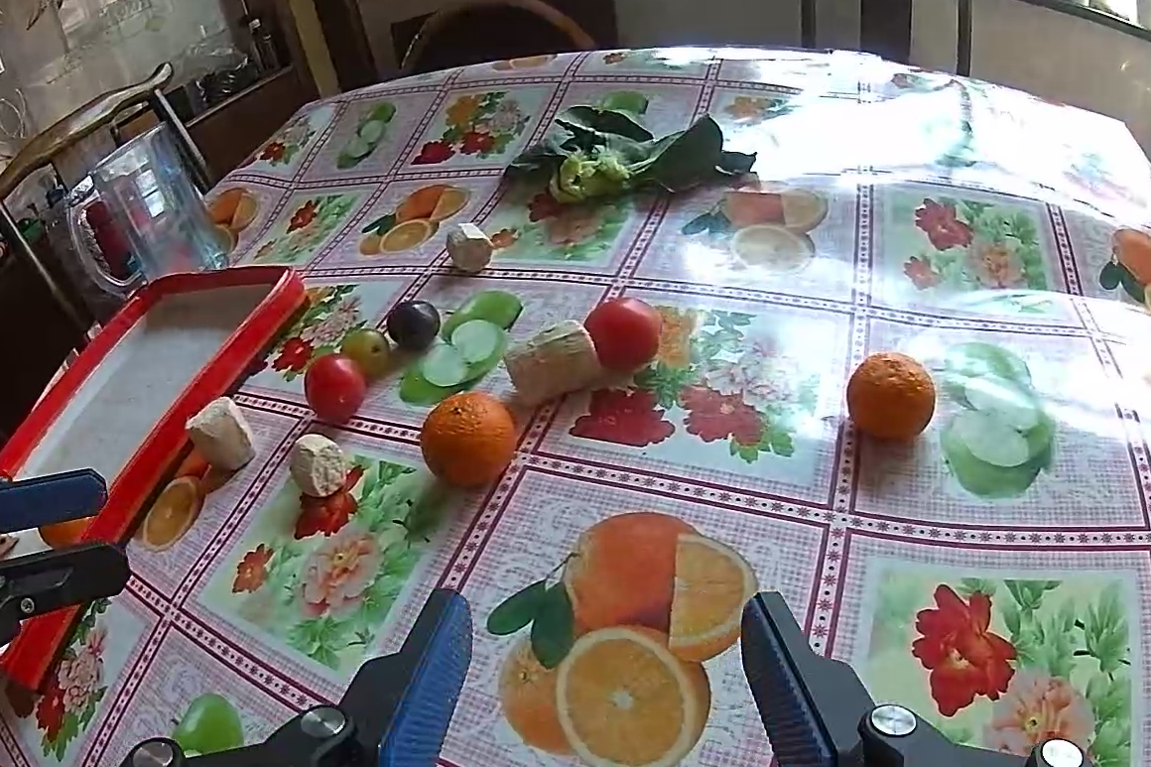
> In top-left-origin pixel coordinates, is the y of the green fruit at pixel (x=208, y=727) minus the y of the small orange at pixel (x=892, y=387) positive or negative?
Positive
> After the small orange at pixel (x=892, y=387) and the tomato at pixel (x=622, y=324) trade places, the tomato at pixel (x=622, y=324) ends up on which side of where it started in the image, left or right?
Right
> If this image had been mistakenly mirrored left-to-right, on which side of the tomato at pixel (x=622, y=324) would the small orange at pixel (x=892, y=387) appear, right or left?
Left
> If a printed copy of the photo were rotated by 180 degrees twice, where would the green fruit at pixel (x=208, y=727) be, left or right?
Left
